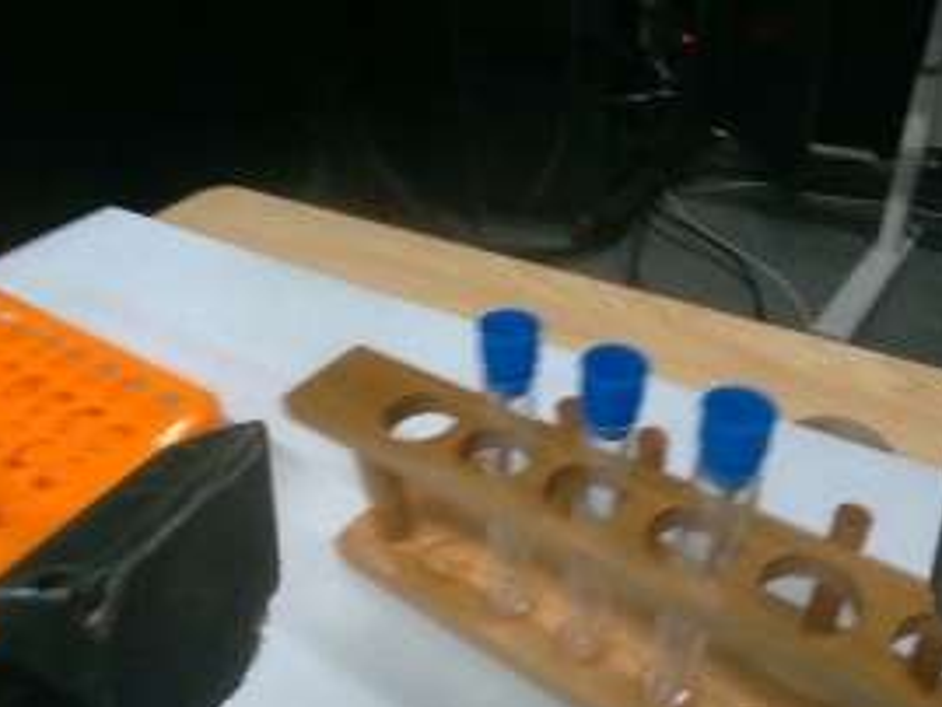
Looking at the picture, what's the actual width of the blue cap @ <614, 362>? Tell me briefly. 0.5 inches, roughly.
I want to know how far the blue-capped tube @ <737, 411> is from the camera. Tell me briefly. 6.3 inches.
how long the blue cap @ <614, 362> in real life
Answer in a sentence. It's about 0.9 inches long.
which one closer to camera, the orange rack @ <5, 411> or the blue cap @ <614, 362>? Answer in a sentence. The blue cap is nearer.
